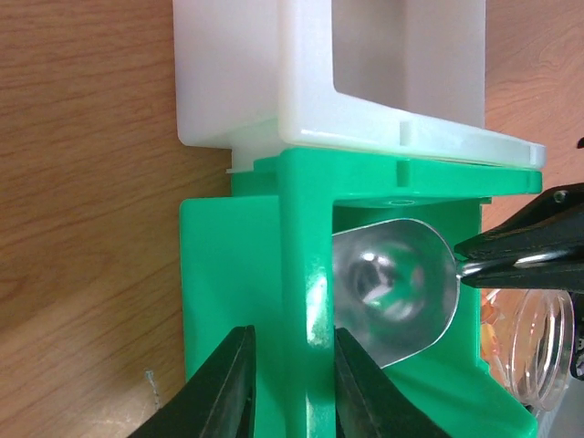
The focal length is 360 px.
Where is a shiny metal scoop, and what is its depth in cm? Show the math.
Pixel: (394, 266)
Opposite edges: (394, 220), (398, 359)
Apparent span = √((398 − 394)² + (359 − 220)²) = 139 px
Actual span ≈ 5.9 cm
Depth = focal length × actual span ÷ apparent span = 360 × 5.9 ÷ 139 = 15.3 cm
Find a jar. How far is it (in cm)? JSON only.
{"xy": [526, 324], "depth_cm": 23.0}
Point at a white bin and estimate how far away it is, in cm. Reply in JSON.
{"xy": [381, 77], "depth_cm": 20.7}
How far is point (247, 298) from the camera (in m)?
0.096
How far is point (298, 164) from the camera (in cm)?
7.3
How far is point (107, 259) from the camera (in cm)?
11.7
